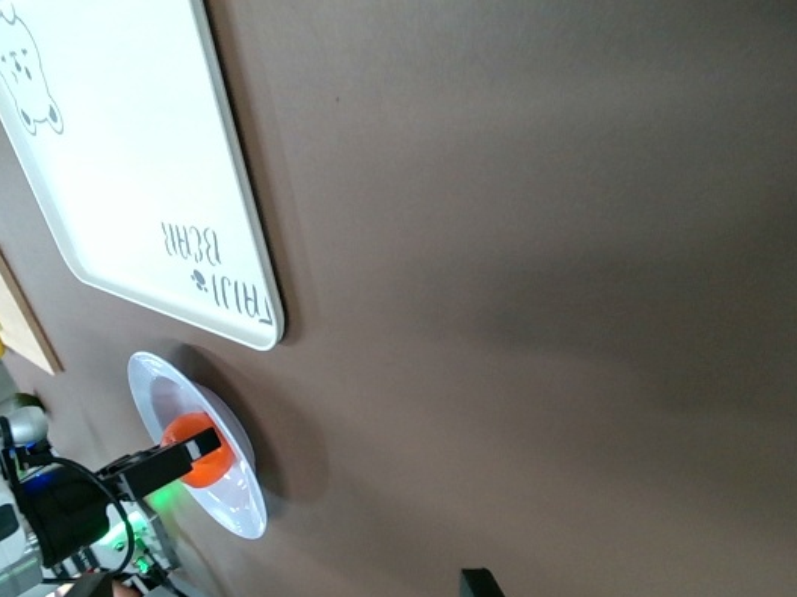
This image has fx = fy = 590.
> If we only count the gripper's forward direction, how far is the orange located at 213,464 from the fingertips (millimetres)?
391 mm
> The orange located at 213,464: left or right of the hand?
left
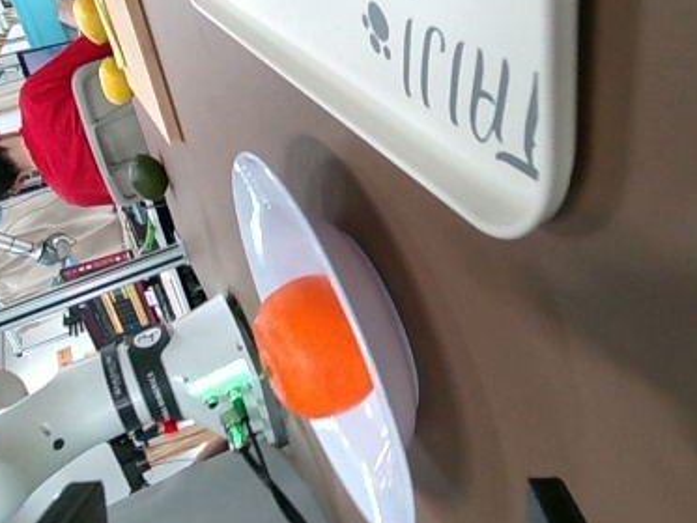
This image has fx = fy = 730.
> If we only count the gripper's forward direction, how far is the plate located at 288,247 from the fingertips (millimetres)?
261 mm
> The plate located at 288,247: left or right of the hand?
left
